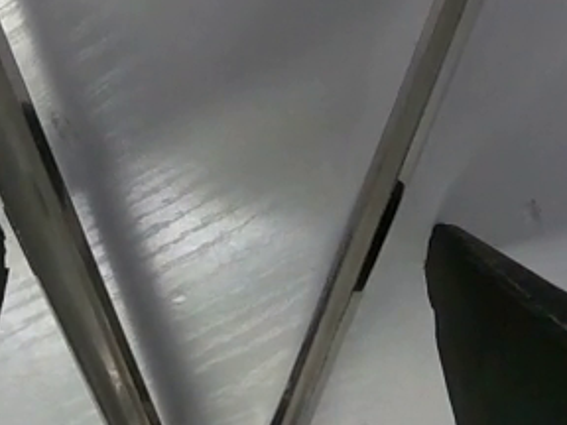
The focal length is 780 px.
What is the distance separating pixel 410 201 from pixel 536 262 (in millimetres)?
28

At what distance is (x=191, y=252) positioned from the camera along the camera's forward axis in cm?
15.5

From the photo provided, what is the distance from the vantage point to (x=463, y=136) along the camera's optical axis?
0.141 m

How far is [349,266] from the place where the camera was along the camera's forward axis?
6.13 inches

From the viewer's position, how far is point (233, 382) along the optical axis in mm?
172

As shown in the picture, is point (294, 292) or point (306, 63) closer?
point (306, 63)

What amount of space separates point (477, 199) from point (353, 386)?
0.167ft

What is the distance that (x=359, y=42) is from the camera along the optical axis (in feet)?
0.434

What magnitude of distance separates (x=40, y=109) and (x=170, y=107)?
0.024 m

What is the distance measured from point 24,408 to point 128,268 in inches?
1.89

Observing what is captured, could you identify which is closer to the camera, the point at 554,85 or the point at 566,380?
the point at 566,380

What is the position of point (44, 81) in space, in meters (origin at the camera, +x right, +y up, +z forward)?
(-0.044, 0.024, 0.138)

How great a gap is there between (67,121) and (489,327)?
0.268 ft

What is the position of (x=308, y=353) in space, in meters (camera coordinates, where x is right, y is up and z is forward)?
(0.005, -0.029, 0.167)

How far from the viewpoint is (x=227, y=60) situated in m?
0.135

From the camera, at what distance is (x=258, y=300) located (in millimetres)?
161

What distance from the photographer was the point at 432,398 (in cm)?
17.2

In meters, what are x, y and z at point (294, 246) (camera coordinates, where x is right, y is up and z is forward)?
(0.002, -0.007, 0.154)

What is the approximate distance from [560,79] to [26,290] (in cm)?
11.2

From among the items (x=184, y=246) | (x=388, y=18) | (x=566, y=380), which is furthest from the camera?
(x=184, y=246)

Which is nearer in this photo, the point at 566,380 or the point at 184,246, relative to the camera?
the point at 566,380

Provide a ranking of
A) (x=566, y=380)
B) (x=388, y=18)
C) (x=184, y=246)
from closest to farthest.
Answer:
(x=566, y=380) → (x=388, y=18) → (x=184, y=246)

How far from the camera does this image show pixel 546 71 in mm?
134
